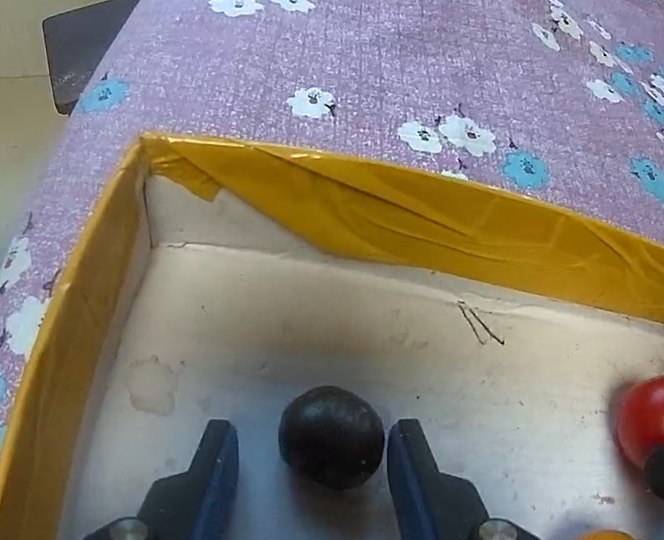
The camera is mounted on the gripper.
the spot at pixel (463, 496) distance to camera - 9cm
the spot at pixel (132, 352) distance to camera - 13cm
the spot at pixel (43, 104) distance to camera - 122cm
